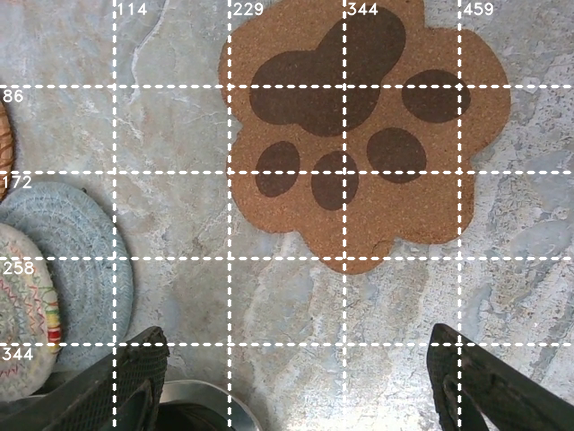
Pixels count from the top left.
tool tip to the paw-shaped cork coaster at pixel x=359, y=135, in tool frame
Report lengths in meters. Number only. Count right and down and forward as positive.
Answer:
0.025, -0.040, 0.074
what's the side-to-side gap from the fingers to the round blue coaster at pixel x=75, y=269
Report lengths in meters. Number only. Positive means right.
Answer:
-0.126
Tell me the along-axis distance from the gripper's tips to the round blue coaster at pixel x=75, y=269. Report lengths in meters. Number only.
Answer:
0.093
